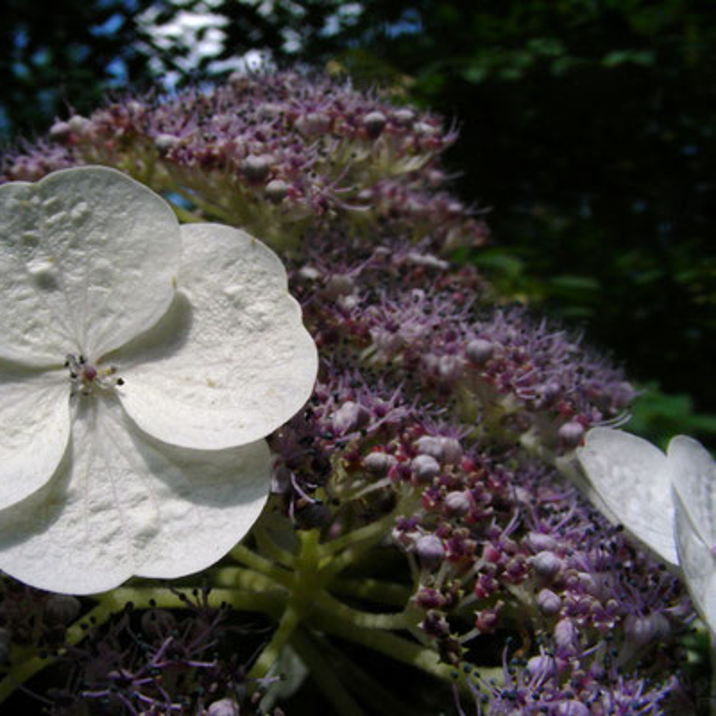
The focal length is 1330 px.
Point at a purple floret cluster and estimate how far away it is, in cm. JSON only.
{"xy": [271, 158], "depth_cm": 12.8}
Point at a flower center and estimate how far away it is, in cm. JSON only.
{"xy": [90, 376], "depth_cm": 11.0}
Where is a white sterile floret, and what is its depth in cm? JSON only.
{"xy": [85, 382], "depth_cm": 11.0}
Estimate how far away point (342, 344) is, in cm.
12.6
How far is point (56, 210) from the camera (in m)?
0.111
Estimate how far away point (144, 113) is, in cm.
13.8
